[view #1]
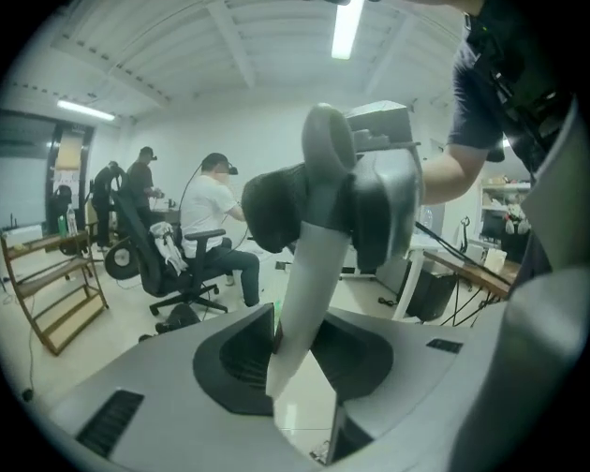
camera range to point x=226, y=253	0.88 m.
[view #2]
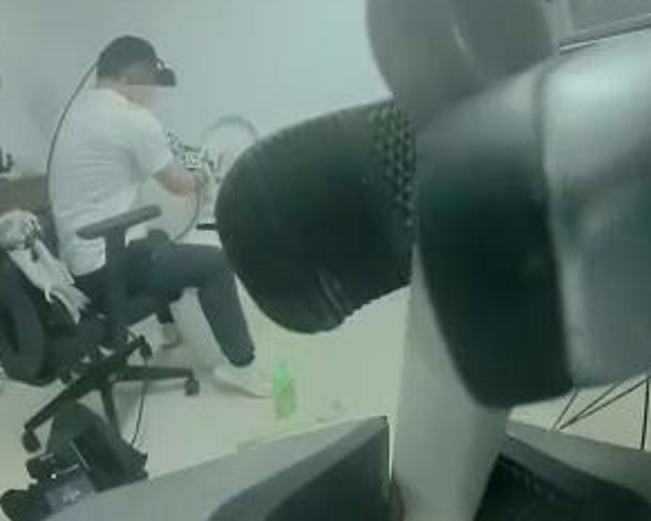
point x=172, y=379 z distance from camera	1.38 m.
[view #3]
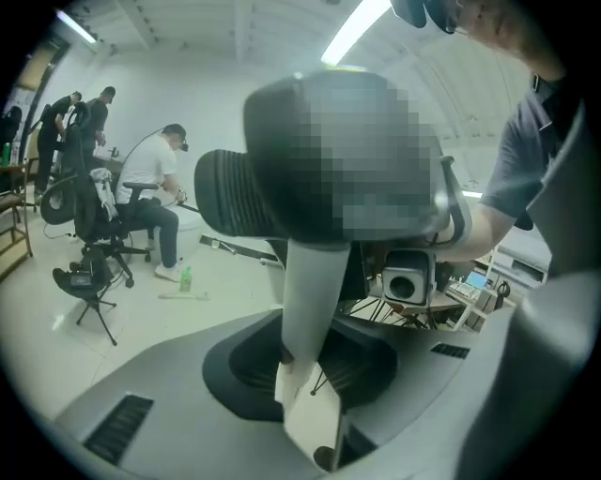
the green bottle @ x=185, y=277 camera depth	0.87 m.
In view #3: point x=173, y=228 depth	0.82 m.
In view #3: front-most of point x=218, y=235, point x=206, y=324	Point x=206, y=324.
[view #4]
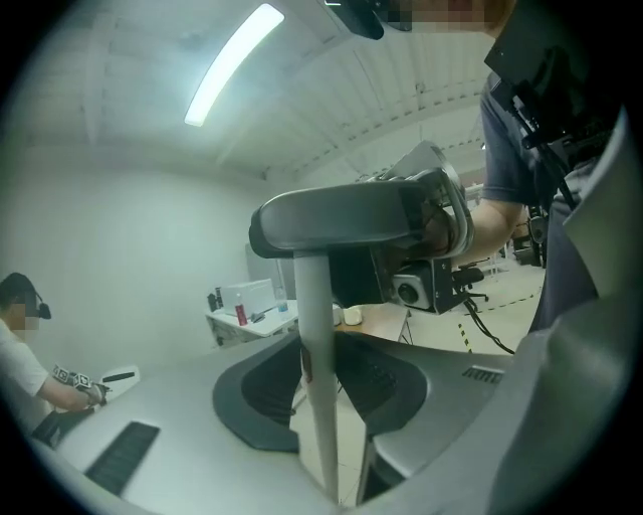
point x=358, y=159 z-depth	2.76 m.
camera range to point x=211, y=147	1.61 m.
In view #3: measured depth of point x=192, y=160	1.44 m.
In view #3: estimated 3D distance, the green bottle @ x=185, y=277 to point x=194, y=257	0.62 m.
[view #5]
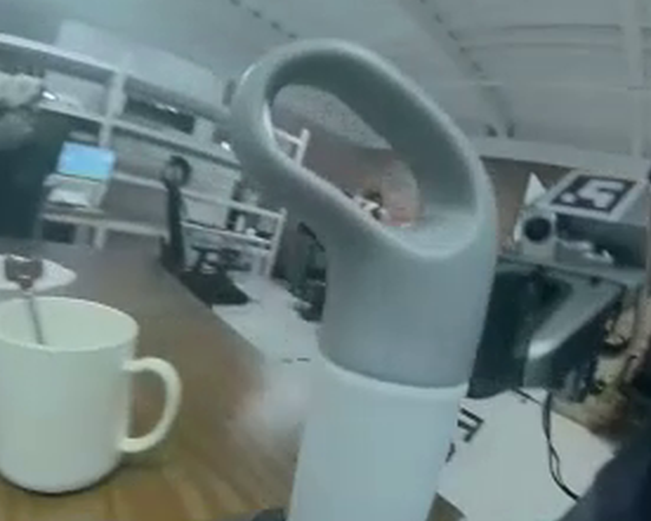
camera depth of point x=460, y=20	2.64 m.
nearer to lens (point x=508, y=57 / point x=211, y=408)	Point x=211, y=408.
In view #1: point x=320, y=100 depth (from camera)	1.50 m.
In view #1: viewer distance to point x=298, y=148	1.65 m.
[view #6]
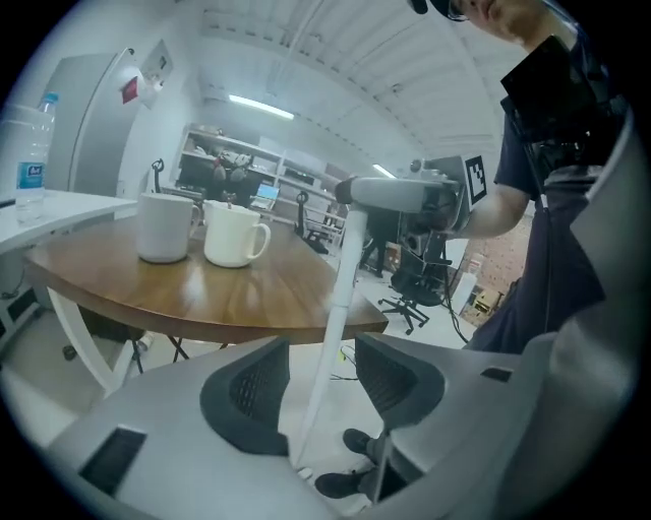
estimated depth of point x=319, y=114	2.45 m.
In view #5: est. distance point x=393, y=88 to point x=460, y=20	3.40 m.
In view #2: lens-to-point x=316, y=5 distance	1.55 m.
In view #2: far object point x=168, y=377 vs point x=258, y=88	Point x=258, y=88.
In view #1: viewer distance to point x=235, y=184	1.76 m.
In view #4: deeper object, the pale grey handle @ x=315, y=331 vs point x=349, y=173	Point x=349, y=173.
